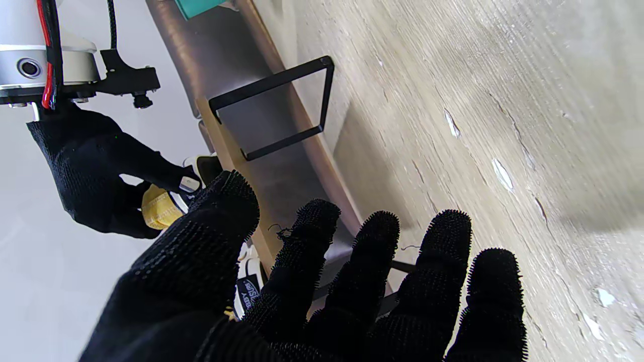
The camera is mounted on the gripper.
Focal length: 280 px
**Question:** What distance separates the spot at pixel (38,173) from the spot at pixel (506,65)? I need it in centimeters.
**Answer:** I'd say 72 centimeters.

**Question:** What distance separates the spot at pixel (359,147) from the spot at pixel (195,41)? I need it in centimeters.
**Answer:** I'd say 49 centimeters.

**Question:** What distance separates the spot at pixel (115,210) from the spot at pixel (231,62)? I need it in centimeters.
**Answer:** I'd say 47 centimeters.

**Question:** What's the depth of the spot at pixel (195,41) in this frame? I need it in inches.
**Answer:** That's 24 inches.

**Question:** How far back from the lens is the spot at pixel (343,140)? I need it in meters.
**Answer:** 0.41 meters.

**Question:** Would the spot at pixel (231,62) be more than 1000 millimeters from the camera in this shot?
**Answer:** No.

